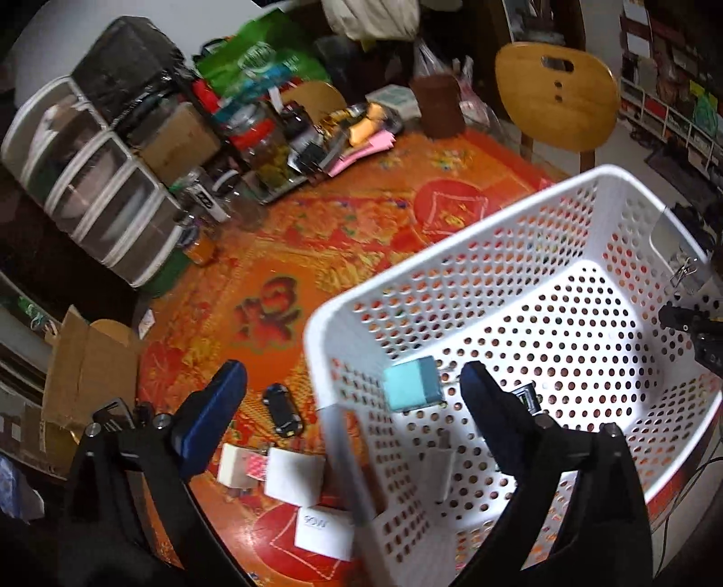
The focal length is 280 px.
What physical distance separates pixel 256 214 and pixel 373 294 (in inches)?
16.27

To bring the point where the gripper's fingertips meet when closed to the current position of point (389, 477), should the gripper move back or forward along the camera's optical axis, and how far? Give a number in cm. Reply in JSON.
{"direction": "forward", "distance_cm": 3.2}

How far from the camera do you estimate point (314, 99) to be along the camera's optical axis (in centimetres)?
79.3

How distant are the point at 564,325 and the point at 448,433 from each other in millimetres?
153

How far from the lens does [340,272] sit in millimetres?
376

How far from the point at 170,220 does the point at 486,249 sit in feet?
2.070

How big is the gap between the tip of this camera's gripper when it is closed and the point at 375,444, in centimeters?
9.2

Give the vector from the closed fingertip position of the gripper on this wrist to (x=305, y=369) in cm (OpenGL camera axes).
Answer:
(-5.7, -6.8, -18.7)

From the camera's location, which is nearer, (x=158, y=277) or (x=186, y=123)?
(x=158, y=277)

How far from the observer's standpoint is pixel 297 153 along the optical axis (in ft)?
1.651

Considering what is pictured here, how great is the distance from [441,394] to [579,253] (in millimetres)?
215

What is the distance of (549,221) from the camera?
0.186 m

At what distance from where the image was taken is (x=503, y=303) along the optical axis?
245mm

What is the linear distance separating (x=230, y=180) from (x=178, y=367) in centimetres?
35.5

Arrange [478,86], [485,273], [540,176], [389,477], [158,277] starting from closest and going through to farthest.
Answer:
[389,477] < [485,273] < [540,176] < [158,277] < [478,86]

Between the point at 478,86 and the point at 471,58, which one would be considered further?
the point at 478,86

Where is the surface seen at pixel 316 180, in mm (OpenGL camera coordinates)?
(-71, 200, -511)

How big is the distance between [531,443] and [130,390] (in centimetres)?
64.4

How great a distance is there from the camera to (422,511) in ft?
0.540

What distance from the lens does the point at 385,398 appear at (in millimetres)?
232

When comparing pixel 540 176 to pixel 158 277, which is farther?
pixel 158 277

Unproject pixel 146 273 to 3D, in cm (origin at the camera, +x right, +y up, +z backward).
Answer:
(-48.1, 2.3, -51.5)

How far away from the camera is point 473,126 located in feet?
1.493

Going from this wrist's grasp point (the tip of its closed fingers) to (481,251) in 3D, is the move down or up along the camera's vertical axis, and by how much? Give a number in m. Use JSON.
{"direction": "up", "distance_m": 0.058}

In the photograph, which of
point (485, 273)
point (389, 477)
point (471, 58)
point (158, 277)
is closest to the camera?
point (389, 477)

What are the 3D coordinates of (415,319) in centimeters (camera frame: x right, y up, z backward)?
(5.2, -3.1, -23.1)

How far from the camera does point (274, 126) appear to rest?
0.478m
